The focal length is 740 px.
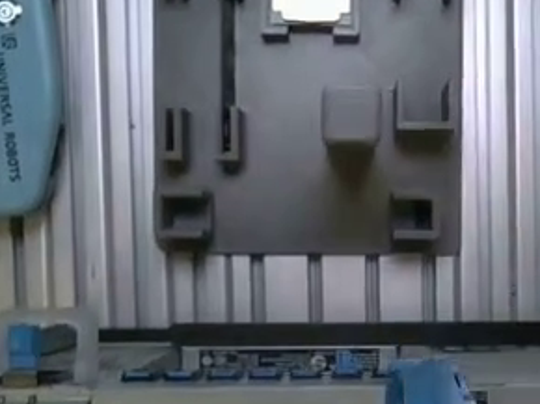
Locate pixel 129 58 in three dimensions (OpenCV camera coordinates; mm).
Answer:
(-91, -94, 525)

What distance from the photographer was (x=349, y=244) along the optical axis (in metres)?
0.501

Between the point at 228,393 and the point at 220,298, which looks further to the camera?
the point at 220,298

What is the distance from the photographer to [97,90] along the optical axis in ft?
1.724

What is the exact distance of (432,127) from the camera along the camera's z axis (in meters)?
0.464

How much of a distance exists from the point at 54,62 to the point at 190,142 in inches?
3.68

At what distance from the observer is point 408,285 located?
1.633 feet

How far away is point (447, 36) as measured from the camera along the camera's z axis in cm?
50.2

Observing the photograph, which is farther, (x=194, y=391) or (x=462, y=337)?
(x=462, y=337)

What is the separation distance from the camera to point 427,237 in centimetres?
45.8

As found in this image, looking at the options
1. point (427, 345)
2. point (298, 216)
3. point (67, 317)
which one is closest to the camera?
point (67, 317)

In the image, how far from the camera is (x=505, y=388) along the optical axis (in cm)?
32.3

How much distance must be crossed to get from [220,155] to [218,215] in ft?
0.143

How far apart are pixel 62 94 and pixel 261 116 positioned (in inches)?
5.23

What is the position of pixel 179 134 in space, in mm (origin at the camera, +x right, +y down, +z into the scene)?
(-55, -41, 491)

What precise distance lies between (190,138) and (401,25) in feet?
0.525

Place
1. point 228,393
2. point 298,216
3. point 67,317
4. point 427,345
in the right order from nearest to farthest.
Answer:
point 228,393
point 67,317
point 427,345
point 298,216

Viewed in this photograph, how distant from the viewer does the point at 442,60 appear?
50.2 cm

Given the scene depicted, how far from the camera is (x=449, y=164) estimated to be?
1.637 feet

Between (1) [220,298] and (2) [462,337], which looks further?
(1) [220,298]

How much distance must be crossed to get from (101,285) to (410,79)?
0.824 ft

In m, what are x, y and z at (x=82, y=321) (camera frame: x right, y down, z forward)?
(-0.092, 0.060, 0.381)

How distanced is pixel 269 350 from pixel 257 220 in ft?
0.290
